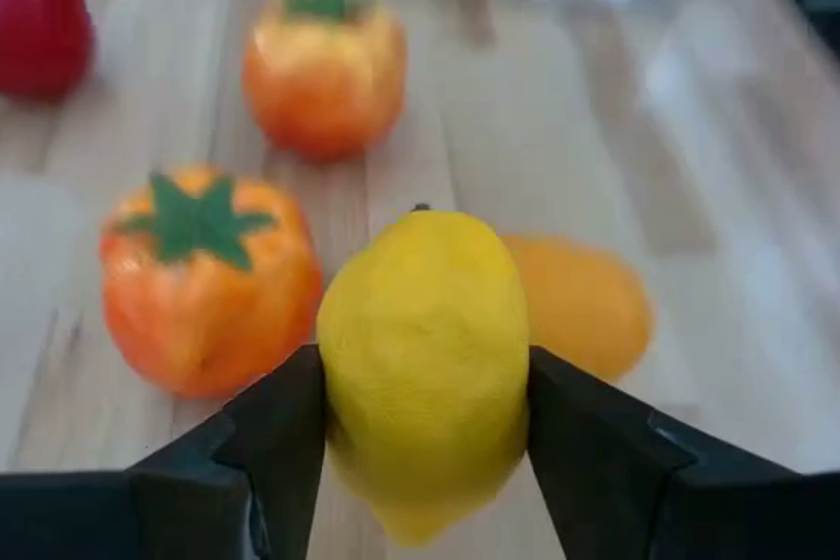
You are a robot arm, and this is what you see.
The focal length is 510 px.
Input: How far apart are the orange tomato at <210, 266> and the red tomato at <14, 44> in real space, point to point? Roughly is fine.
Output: 17 centimetres or so.
